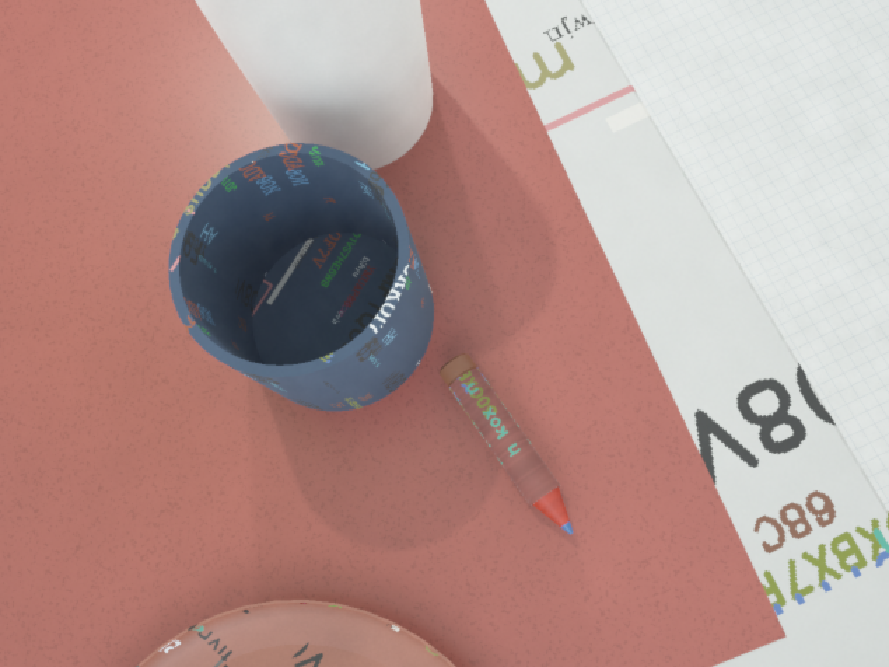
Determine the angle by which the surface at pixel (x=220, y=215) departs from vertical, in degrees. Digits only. 0
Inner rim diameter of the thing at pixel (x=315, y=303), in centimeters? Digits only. 8.1
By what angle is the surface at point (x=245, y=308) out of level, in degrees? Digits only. 89
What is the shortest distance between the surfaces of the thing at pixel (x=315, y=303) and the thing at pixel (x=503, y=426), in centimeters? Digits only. 1.1
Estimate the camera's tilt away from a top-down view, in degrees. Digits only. 15
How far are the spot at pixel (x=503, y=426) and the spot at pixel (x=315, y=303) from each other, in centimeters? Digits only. 10.5
